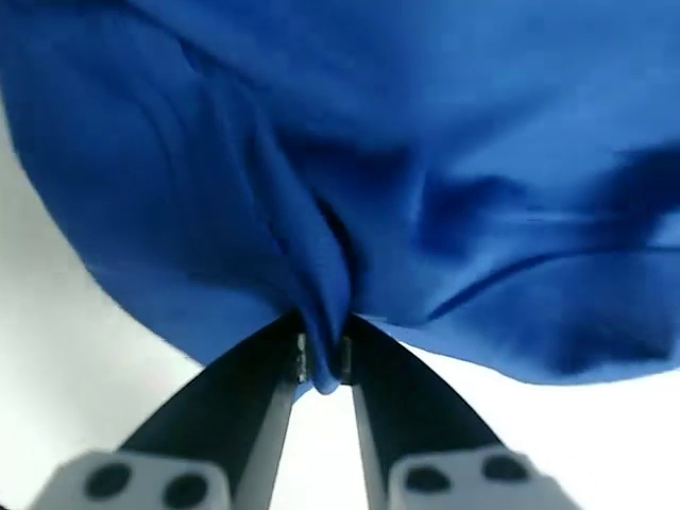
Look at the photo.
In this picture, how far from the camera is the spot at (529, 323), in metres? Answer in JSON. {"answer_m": 0.156}
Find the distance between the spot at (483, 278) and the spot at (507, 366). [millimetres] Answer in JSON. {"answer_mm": 32}
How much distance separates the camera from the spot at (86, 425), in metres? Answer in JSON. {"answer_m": 0.180}
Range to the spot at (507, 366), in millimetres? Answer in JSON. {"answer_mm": 159}
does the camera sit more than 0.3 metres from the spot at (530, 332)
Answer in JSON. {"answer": false}
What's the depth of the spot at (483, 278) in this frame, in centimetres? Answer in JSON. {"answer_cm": 15.1}
